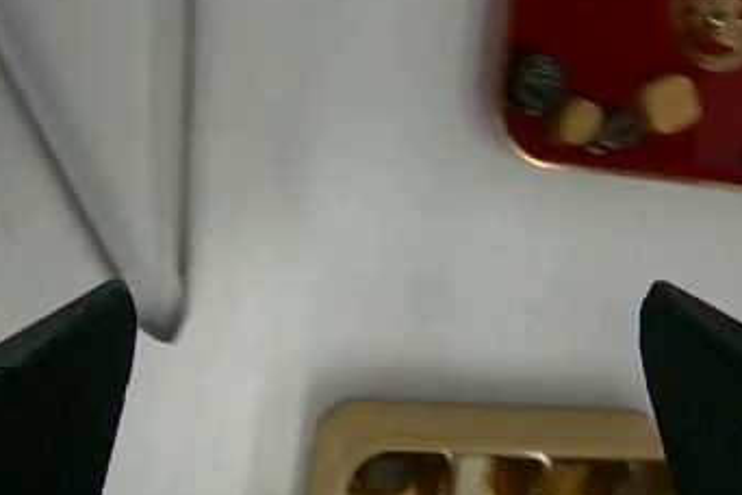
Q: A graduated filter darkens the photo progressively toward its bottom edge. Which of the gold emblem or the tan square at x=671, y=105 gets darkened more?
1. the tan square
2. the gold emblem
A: 1
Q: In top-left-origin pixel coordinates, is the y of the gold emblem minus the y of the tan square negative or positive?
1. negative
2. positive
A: 1
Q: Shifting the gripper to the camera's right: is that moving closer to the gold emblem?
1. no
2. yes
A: 2
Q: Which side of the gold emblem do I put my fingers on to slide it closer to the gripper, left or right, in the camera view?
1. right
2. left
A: 1
